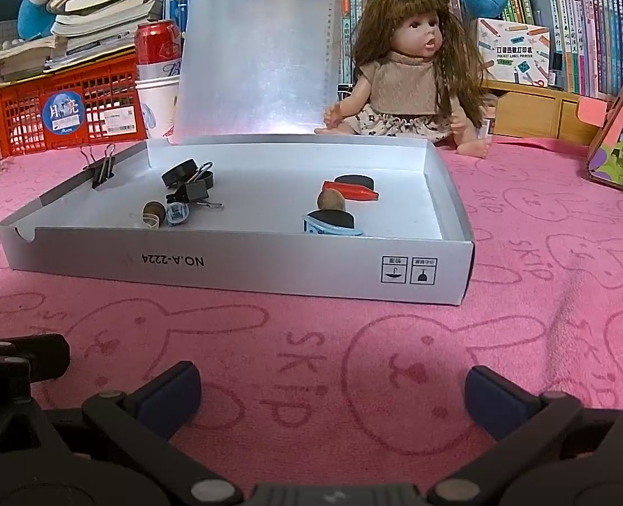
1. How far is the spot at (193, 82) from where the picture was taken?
0.55 meters
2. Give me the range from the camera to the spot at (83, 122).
0.63 meters
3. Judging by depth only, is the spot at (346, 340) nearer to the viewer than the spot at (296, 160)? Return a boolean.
True
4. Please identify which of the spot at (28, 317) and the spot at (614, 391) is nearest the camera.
The spot at (614, 391)
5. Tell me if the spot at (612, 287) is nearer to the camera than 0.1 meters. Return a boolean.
False
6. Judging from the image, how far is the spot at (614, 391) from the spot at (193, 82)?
0.59 meters
